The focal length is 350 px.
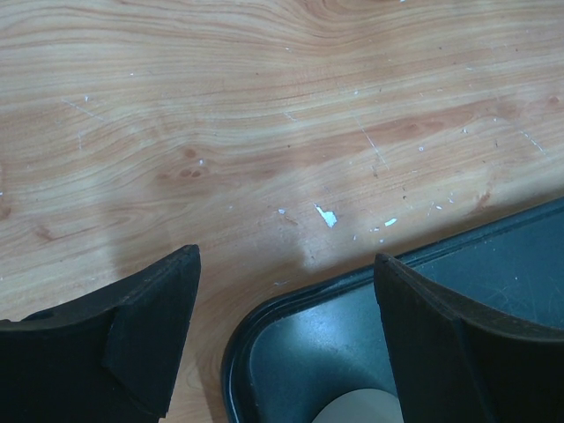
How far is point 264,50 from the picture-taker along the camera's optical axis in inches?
7.81

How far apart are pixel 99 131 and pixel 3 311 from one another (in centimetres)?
9.3

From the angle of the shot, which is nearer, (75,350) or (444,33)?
(75,350)

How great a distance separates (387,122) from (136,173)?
0.152 metres

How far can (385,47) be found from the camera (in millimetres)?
222

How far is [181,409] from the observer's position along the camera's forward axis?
0.562 ft

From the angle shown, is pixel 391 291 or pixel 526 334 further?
pixel 391 291

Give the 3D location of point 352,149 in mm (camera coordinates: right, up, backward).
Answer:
(40, 40, -210)

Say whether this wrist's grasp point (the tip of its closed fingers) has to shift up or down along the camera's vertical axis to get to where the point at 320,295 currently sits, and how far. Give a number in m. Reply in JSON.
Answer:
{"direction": "down", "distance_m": 0.027}

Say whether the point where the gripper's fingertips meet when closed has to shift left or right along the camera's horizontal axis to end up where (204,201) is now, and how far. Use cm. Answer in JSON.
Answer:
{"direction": "left", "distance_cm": 4.3}

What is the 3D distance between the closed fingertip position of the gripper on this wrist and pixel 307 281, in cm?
5.1

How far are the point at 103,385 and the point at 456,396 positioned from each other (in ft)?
0.251

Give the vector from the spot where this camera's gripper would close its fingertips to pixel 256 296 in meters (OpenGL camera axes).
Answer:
(-0.016, -0.026, -0.037)

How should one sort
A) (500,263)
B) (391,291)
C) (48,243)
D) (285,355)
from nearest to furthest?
(391,291) < (48,243) < (285,355) < (500,263)

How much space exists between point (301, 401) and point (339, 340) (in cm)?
3.9

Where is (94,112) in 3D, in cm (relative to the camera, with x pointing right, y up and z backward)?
(-9.6, 5.1, -17.0)

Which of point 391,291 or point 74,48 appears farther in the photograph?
point 74,48

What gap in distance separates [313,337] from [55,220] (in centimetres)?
14.4

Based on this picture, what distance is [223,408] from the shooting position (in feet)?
0.581

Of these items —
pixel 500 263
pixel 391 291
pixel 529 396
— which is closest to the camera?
pixel 529 396

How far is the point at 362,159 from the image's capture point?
0.693 ft

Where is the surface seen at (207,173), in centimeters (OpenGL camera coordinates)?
(-4.3, 2.2, -18.4)

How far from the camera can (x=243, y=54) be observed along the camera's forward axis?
7.65 inches

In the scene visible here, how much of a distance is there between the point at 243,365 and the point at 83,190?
11.9 centimetres

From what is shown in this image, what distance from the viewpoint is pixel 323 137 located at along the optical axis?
0.673 ft

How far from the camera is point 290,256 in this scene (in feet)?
0.636

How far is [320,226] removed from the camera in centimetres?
20.0
